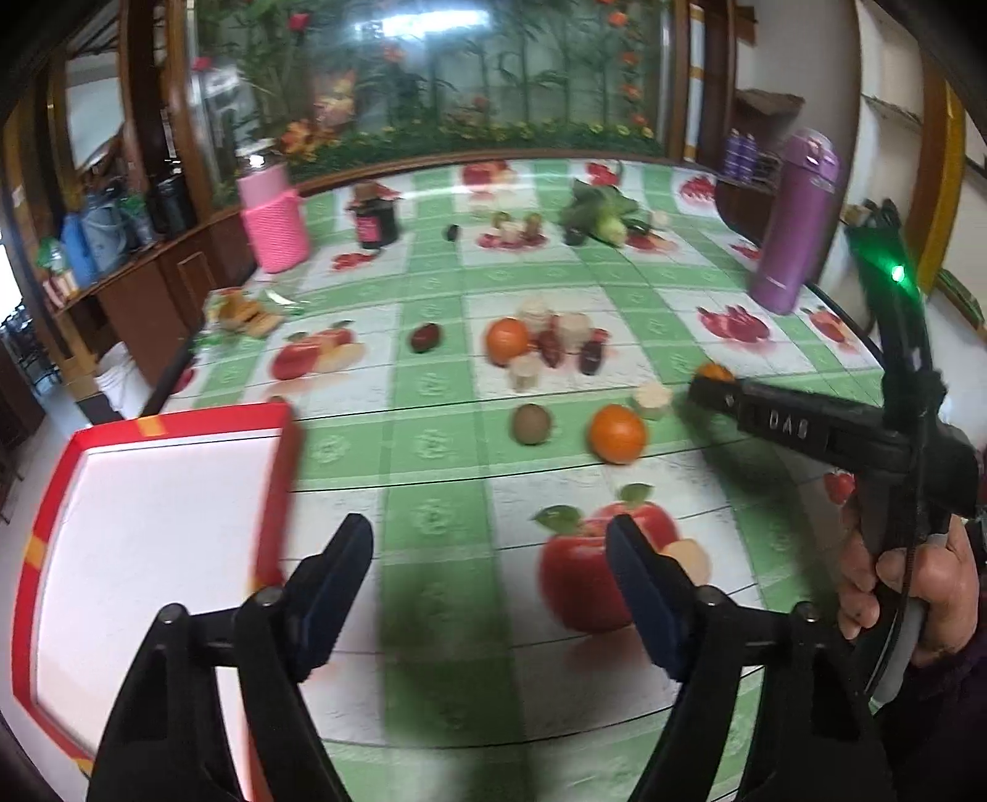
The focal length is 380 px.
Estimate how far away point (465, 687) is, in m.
0.13
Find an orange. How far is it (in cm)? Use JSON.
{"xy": [618, 435], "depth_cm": 19.2}
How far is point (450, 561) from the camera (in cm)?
17.3
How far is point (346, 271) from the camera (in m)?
0.40
